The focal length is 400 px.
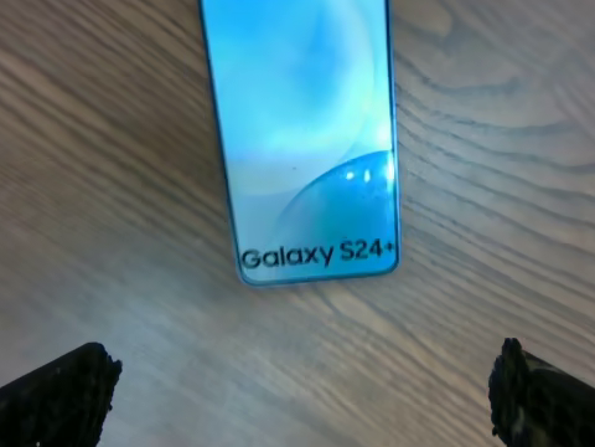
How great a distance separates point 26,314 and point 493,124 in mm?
250

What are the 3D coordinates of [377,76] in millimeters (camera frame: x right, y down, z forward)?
(33, -61, 165)

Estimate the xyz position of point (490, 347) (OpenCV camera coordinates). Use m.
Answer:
(0.102, 0.065, 0.209)

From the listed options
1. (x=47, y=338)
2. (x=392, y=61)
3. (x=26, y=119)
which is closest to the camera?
(x=392, y=61)

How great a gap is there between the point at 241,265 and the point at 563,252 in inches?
6.25

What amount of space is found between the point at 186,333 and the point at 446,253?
139 millimetres

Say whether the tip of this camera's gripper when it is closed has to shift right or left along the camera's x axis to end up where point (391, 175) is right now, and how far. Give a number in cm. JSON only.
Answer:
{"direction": "right", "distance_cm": 4.0}

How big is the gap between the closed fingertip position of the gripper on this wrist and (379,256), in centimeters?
10.0

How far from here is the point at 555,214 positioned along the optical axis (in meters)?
0.190

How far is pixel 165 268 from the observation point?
20.2cm

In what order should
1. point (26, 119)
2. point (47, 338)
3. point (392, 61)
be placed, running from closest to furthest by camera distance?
point (392, 61) → point (26, 119) → point (47, 338)

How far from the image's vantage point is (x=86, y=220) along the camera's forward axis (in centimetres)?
19.7

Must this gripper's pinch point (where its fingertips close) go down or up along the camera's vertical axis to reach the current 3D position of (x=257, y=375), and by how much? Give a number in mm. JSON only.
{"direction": "down", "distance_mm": 48}

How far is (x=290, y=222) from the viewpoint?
18.3cm

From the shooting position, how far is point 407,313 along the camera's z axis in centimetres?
20.5

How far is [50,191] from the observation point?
0.636ft

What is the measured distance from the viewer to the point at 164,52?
6.89 inches

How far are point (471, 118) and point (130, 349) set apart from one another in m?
0.206

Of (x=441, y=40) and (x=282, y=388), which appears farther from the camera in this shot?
(x=282, y=388)

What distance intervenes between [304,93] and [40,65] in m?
0.117

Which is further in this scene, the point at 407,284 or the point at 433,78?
the point at 407,284

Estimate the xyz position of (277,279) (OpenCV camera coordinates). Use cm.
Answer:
(-0.9, 2.7, 19.1)

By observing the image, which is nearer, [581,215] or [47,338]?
[581,215]

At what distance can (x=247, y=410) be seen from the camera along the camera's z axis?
0.734 ft

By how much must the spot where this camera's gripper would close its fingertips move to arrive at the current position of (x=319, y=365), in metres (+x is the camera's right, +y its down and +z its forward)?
(0.010, 0.042, 0.120)

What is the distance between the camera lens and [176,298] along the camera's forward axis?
0.678 ft

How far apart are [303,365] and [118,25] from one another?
0.184 m
